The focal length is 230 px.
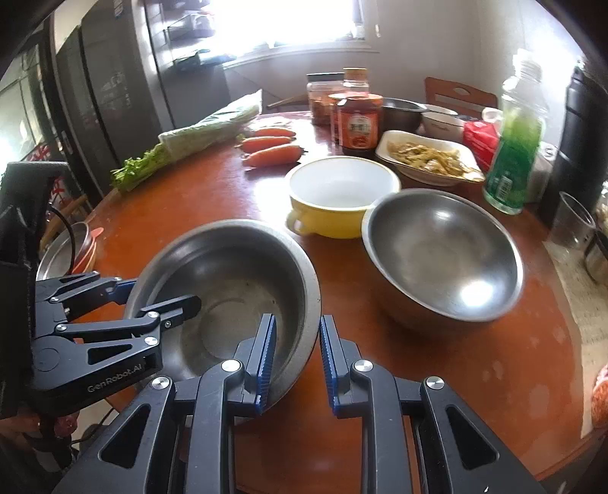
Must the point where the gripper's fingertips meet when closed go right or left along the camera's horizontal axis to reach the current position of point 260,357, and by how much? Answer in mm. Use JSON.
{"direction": "left", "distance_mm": 18}

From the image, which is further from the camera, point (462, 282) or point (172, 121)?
point (172, 121)

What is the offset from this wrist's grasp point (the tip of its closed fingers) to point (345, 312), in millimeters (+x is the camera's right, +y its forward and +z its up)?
(34, 46, -4)

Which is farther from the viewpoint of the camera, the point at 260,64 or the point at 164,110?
the point at 260,64

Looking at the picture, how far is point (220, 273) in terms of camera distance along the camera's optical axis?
185mm

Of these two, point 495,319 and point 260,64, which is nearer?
point 495,319

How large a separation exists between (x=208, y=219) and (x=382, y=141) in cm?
29.0

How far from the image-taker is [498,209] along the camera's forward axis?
0.763ft

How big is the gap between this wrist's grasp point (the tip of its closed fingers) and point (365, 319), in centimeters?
6.3

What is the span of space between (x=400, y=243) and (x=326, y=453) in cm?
15.5

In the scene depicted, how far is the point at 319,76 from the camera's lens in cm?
42.5

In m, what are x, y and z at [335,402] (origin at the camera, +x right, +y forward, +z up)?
(0.012, 0.071, -0.050)

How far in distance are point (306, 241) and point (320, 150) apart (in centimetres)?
24.2

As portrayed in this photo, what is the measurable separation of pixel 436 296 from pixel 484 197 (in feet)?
0.771

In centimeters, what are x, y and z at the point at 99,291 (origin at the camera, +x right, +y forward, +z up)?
(-15.4, 13.0, -2.4)

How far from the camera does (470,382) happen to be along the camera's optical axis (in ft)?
0.385

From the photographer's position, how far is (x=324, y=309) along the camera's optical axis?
17.9 cm

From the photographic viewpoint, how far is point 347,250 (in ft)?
0.715

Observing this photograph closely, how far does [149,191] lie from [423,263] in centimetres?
48.1

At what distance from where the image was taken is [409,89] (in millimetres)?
959

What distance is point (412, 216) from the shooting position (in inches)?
6.57

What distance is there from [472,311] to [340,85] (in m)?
0.550

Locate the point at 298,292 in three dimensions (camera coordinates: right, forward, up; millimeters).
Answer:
(-1, 145, -20)

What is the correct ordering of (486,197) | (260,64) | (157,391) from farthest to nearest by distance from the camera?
(260,64) → (486,197) → (157,391)

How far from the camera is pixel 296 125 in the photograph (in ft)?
1.753

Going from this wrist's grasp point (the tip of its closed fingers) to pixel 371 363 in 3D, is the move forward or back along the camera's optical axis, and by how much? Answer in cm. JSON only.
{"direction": "back", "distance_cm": 4.7}

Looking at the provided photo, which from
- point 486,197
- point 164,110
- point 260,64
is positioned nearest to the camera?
point 486,197
